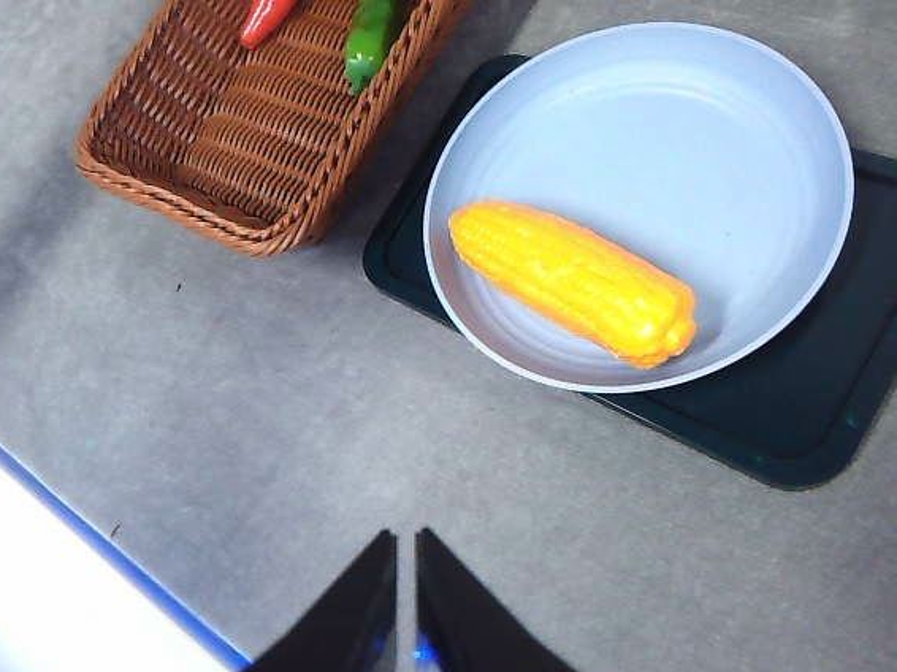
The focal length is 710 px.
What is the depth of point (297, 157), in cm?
45.2
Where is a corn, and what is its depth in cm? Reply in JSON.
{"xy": [572, 281], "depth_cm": 32.0}
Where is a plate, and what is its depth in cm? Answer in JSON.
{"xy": [707, 143], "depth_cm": 36.4}
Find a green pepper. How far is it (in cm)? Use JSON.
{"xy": [371, 35], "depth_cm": 41.8}
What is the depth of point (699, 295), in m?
0.343
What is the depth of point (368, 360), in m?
0.401
